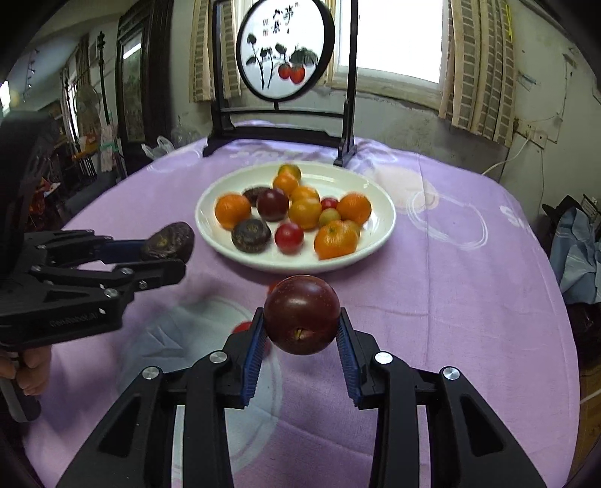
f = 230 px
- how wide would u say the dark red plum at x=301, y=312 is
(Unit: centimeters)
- Approximately 3.5 cm.
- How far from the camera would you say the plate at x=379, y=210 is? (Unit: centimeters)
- Approximately 29.5 cm.
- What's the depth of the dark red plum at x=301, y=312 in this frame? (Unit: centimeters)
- Approximately 9.7 cm.
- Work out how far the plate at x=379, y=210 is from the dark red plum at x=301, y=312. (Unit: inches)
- Approximately 9.4 in.
